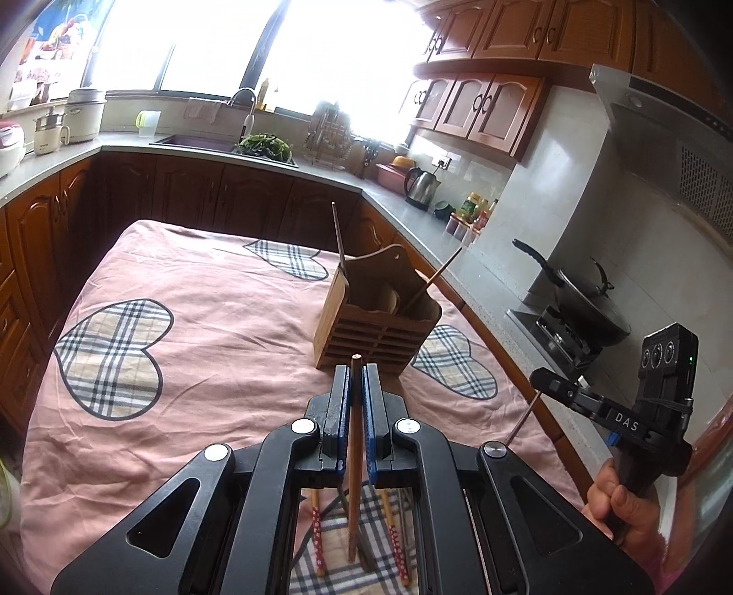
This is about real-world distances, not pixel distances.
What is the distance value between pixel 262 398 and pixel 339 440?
273mm

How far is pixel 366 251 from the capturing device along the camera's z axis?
4.241 feet

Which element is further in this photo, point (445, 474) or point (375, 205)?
point (375, 205)

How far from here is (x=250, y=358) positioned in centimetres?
36.1

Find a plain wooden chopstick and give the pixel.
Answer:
(352, 457)

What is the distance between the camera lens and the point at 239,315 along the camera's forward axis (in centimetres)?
41.7

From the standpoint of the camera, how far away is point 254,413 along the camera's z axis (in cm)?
29.5

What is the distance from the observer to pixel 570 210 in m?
0.709

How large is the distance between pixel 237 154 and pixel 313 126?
522 mm

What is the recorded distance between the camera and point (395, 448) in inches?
2.94

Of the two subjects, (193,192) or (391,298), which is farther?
(193,192)

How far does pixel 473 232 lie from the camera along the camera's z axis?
3.867 ft

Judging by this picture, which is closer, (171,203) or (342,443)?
(342,443)

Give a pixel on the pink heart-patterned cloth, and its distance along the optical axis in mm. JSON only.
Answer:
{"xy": [205, 320], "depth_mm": 379}

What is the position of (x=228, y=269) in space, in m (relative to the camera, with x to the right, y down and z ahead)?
(-0.237, -0.058, 0.501)

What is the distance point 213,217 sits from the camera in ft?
4.143

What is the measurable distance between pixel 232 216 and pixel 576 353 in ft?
5.007

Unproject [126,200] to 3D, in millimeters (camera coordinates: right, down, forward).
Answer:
(-1135, -501, 1015)

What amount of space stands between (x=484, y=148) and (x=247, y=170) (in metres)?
1.131
